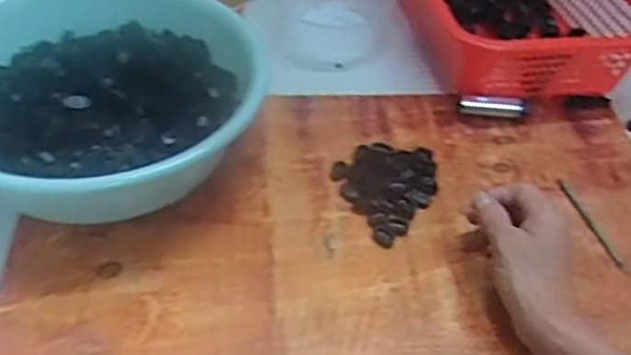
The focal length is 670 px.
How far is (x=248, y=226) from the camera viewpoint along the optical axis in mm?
599

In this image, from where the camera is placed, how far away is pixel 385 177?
63.4cm

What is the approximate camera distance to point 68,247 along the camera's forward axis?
1.845ft

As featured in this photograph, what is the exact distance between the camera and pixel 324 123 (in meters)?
0.701

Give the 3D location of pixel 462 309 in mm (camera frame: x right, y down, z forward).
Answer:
(120, 108, 549)

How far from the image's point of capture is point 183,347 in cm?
50.9

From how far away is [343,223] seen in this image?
608mm

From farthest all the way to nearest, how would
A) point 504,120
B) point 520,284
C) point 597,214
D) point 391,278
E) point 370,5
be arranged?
point 370,5 → point 504,120 → point 597,214 → point 391,278 → point 520,284

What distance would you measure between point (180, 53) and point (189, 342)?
314 mm

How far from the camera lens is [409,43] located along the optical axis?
30.46 inches

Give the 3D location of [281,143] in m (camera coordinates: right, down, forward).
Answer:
(-0.033, -0.033, 0.668)

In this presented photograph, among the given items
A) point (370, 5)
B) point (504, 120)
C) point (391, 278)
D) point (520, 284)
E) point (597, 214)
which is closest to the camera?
point (520, 284)

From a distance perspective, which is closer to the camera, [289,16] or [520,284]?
[520,284]

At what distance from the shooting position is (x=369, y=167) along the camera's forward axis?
25.55 inches

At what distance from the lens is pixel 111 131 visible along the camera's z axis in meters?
0.642

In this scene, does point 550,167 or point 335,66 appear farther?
point 335,66

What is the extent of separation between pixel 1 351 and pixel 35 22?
339 mm

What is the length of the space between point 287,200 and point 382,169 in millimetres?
98

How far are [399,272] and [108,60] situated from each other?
36.9 cm

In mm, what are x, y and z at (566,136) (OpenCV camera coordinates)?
(267, -44, 714)

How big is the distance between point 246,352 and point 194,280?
7.9 cm

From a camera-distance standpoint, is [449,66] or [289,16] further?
[289,16]

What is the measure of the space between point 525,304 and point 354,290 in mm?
137
